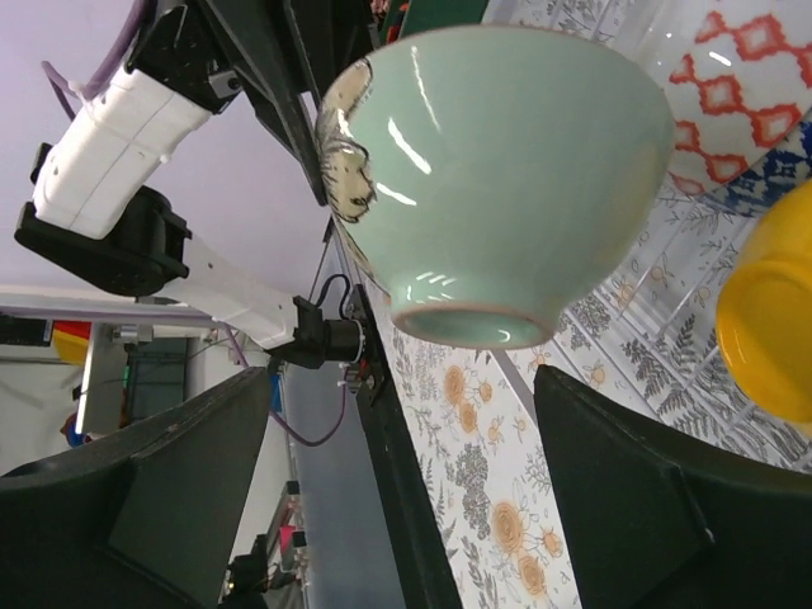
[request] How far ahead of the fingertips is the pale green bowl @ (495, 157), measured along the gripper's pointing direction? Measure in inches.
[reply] 1.1
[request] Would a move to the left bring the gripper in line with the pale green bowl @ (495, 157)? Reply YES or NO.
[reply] NO.
